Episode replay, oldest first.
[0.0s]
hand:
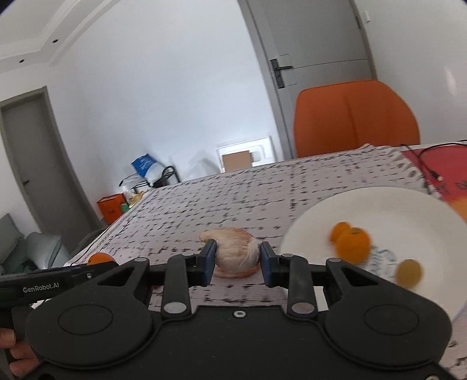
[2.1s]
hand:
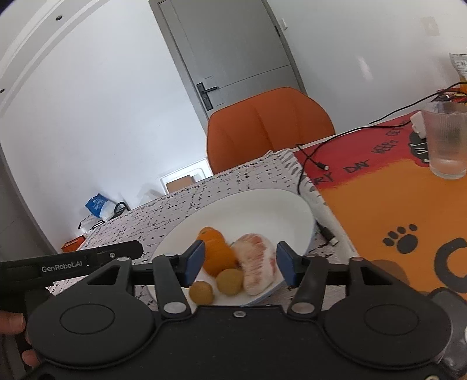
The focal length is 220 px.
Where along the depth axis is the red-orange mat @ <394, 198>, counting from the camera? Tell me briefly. 23.6 cm or so.
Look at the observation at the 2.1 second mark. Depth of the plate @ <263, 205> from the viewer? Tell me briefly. Estimated at 29.5 cm.
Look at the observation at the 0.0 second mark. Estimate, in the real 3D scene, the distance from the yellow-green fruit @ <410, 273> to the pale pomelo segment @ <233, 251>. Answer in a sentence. It comes to 15.4 cm.
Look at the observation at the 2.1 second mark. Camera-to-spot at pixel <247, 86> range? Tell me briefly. Roughly 155.4 cm.
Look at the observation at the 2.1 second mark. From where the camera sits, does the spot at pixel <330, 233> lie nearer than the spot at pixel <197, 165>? Yes.
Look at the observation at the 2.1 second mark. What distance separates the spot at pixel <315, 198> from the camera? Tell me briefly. Somewhere near 28.8 cm.
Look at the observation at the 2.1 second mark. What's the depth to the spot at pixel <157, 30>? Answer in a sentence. That's 131.6 cm.
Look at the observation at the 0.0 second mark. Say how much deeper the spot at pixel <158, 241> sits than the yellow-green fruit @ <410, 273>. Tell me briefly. By about 20.6 cm.
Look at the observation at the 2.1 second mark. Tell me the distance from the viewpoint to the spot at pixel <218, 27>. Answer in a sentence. That's 134.4 cm.
